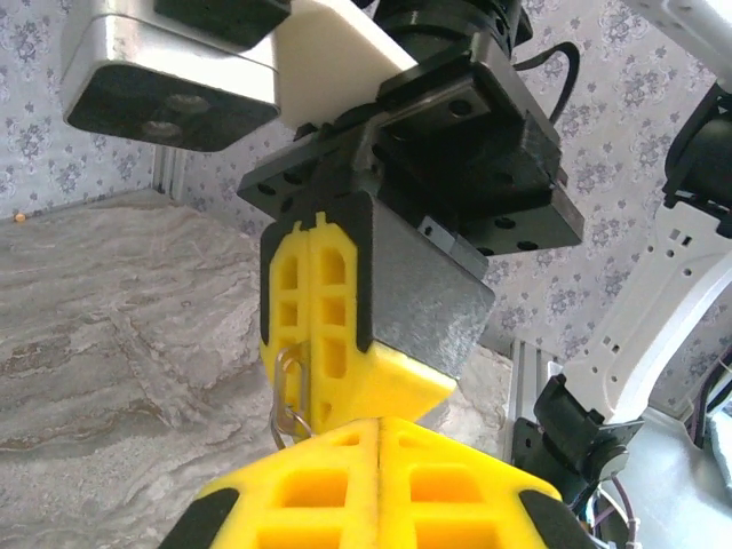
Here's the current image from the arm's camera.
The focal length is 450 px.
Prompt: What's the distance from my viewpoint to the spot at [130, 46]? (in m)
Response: 0.087 metres.

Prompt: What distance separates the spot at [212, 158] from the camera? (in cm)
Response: 85.8 centimetres.

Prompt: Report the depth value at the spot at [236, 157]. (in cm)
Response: 84.1 centimetres.

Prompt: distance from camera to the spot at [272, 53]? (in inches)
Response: 4.1 inches.

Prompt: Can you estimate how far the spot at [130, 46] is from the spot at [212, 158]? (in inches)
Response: 32.8 inches.

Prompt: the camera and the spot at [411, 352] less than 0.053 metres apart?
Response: Nope.

